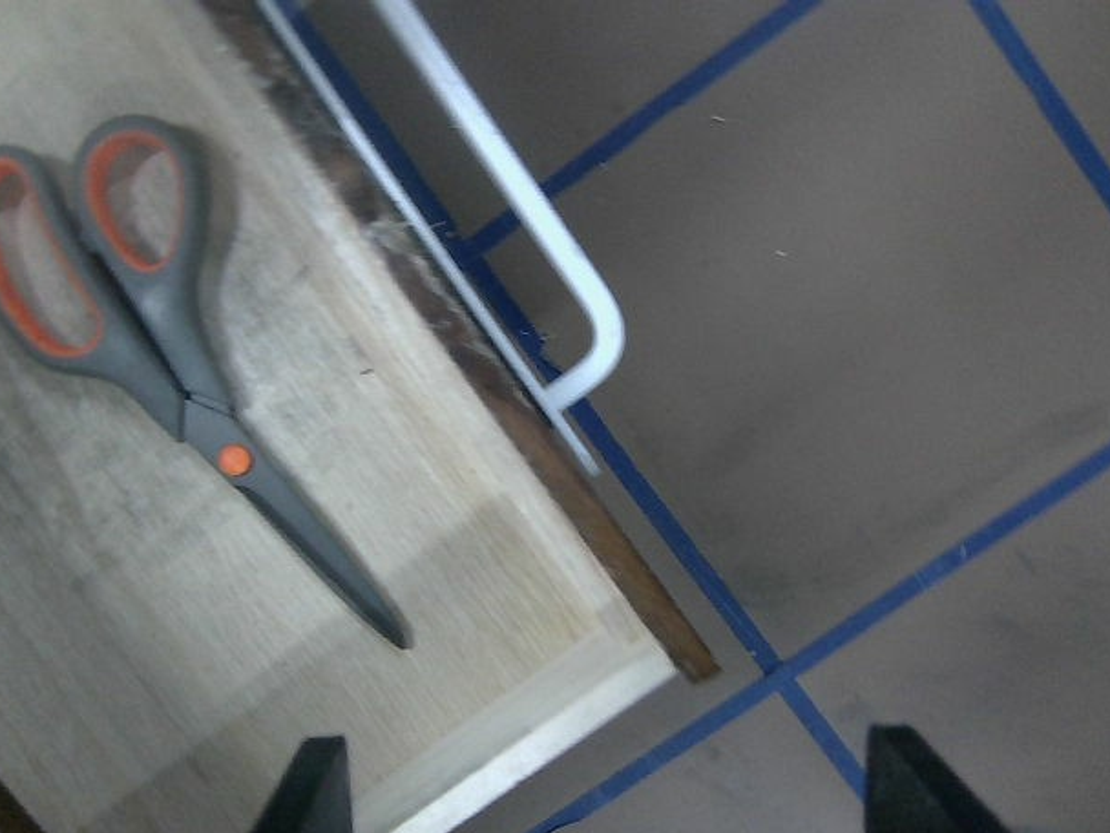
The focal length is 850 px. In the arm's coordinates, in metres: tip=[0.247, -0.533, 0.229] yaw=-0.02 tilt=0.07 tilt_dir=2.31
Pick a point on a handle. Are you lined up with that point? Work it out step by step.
Handle: at (6, 178)
Spot straight below the gripper: (597, 621)
Offset right in the image ≈ -0.179 m
Offset up in the image ≈ 0.138 m
Image right, in the arm's axes = (cos(yaw), sin(yaw)) = (cos(-0.02), sin(-0.02)) = (1.000, -0.020)
Image up, in the arm's axes = (-sin(yaw), cos(yaw)) = (0.020, 1.000)
Move = offset right × image right + offset up × image up = -0.179 × (1.000, -0.020) + 0.138 × (0.020, 1.000) = (-0.176, 0.142) m
Goal = tip + move = (0.247, -0.533) + (-0.176, 0.142) = (0.071, -0.391) m
Distance to move = √((-0.176)² + 0.142²) = 0.226 m
Lined up (within 0.02 m)? 0.226 ≥ 0.02, so no
